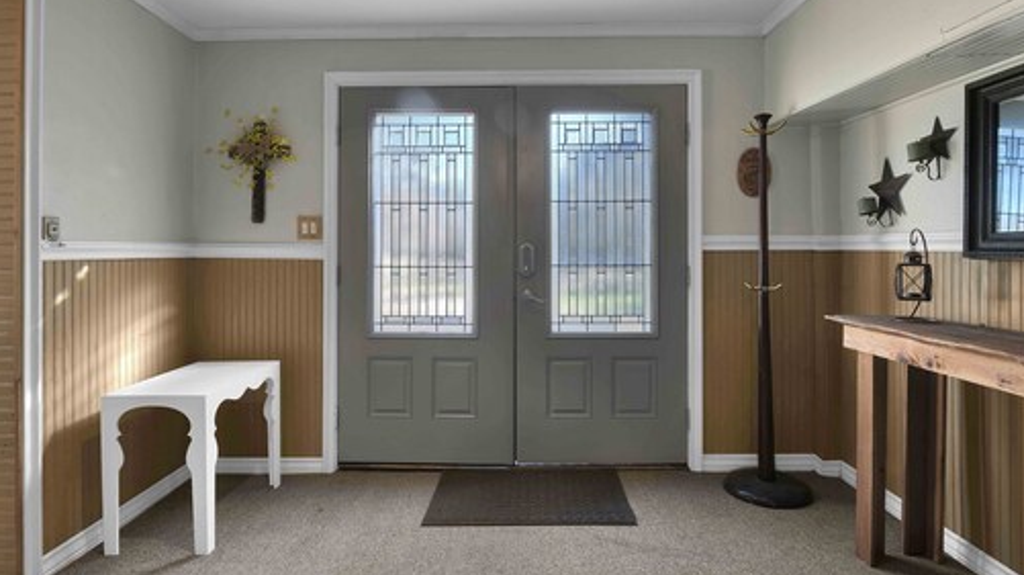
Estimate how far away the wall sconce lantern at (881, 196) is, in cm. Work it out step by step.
Edge pixels: (904, 173), (872, 225)
Actual size ≈ 28.8 cm
Size in the image = √((904 - 872)² + (225 - 173)²) = 61 px
Focal length ≈ 580 px
Depth = focal length · actual size / size in the image = 580 · 28.8 / 61 = 273.8 cm
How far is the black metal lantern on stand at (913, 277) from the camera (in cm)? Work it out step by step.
Edge pixels: (913, 228), (913, 316)
Actual size ≈ 37.5 cm
Size in the image = 316 - 228 = 88 px
Depth = focal length · actual size / size in the image = 580 · 37.5 / 88 = 247.2 cm
